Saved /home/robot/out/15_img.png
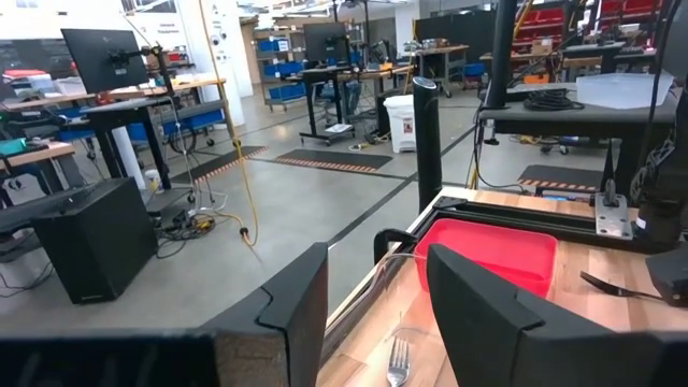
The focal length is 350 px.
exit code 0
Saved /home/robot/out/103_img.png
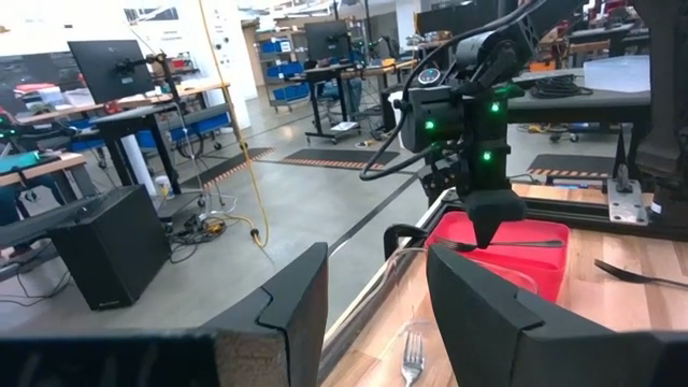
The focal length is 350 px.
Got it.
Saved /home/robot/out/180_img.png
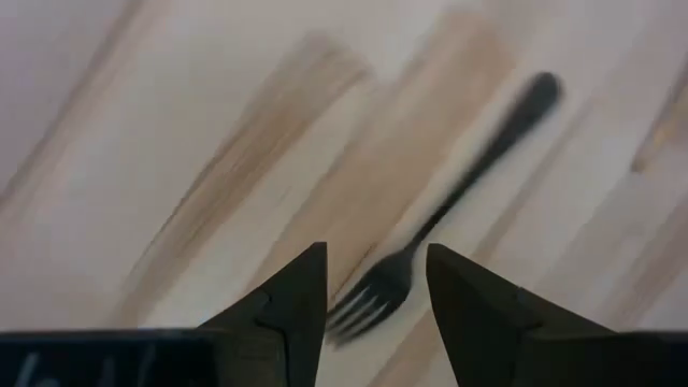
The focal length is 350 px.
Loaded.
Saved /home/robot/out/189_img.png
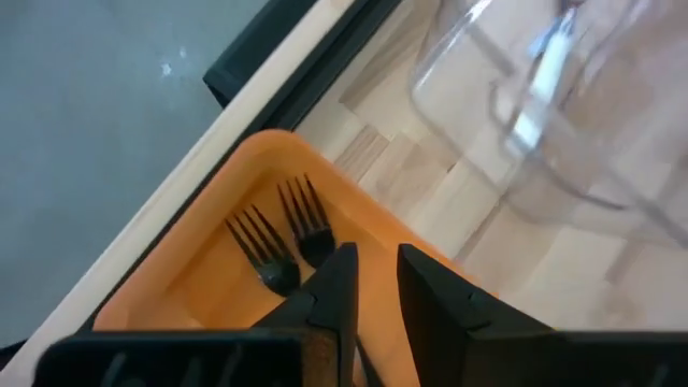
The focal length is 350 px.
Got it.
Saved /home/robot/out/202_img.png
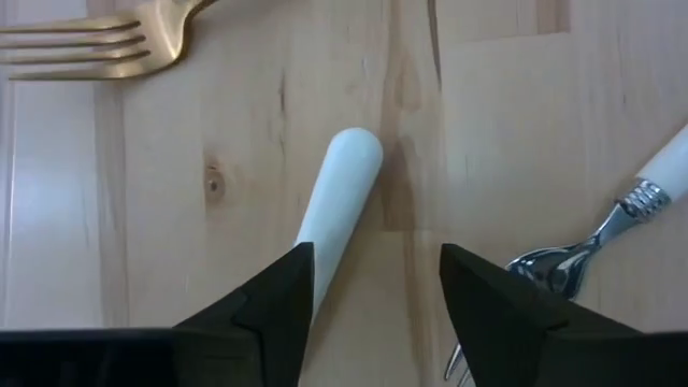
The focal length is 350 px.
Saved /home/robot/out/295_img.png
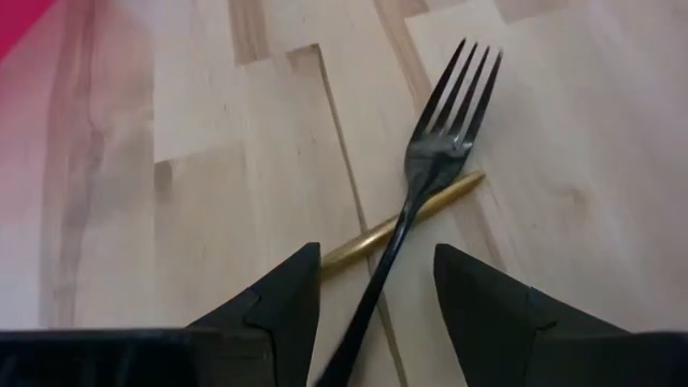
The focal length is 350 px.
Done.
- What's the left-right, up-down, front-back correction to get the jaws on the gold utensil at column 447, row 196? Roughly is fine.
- 28 millimetres right, then 11 millimetres up, then 27 millimetres forward
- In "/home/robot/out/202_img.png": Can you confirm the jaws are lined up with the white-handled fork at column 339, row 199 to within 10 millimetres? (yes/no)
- no
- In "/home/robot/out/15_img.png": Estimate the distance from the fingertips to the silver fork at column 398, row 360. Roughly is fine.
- 358 millimetres
